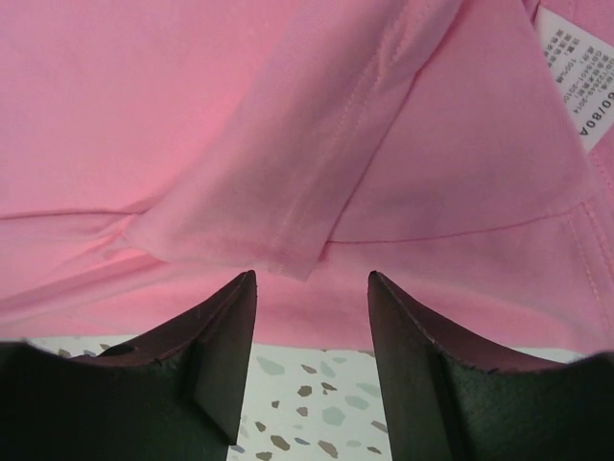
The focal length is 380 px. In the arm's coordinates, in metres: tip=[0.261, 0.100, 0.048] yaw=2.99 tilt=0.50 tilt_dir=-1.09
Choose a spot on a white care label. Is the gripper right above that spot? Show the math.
White care label: pixel (585, 77)
Spot straight below the gripper: (337, 235)
Offset right in the picture ≈ 0.084 m
Offset up in the picture ≈ 0.075 m
Picture right, in the arm's axes = (cos(yaw), sin(yaw)) = (cos(2.99), sin(2.99)) = (-0.989, 0.151)
Picture up, in the arm's axes = (-sin(yaw), cos(yaw)) = (-0.151, -0.989)
Move = offset right × picture right + offset up × picture up = 0.084 × (-0.989, 0.151) + 0.075 × (-0.151, -0.989) = (-0.094, -0.061) m
New position = tip + move = (0.261, 0.100) + (-0.094, -0.061) = (0.167, 0.039) m
Length of the move = √((-0.094)² + (-0.061)²) = 0.112 m
Lined up (within 0.02 m)? 0.112 ≥ 0.02, so no
